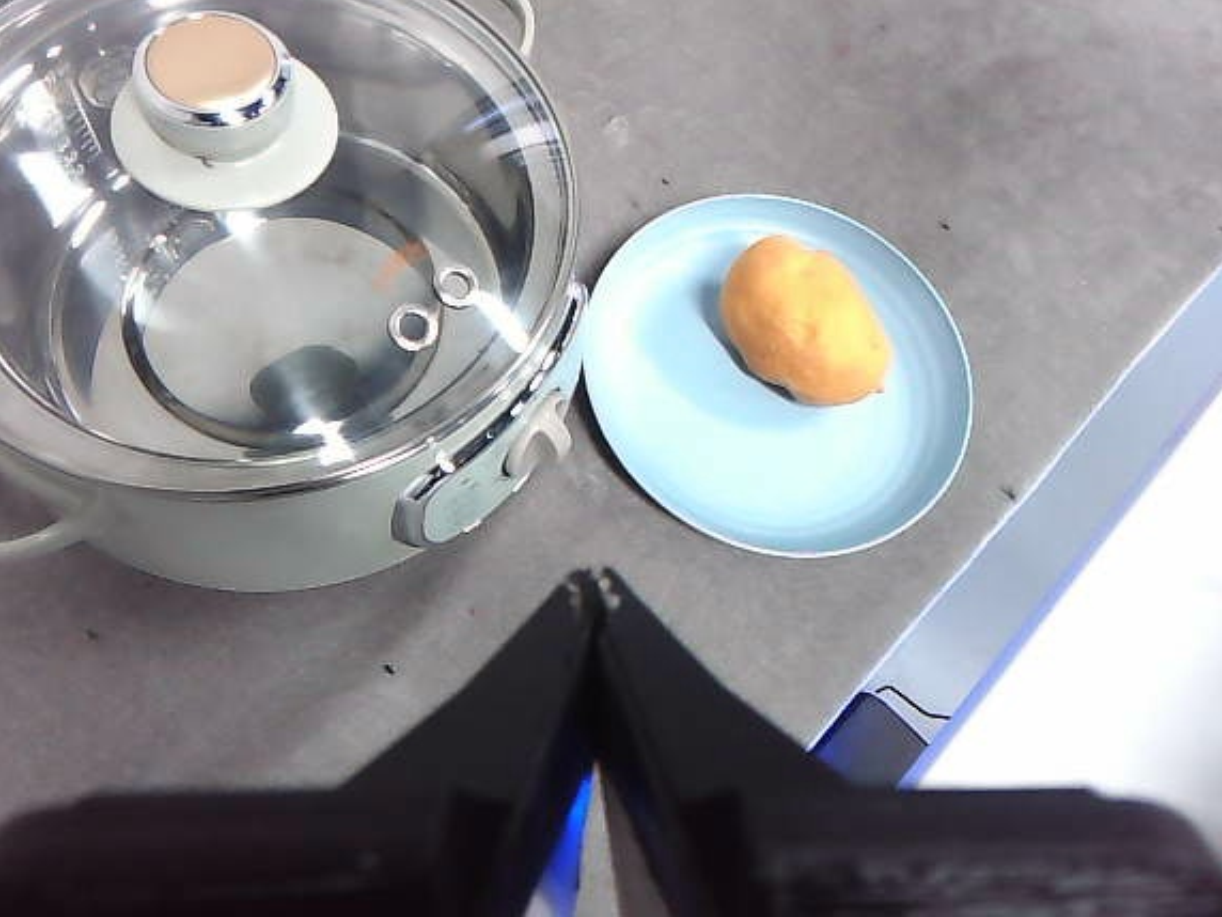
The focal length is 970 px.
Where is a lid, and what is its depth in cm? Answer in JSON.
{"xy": [238, 210], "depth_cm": 31.5}
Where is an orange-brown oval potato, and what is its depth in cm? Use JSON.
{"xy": [802, 323], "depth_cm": 46.5}
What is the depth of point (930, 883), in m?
0.052
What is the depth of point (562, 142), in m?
0.382
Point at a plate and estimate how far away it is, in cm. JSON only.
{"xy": [770, 473], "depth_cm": 47.9}
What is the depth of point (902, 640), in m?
0.463
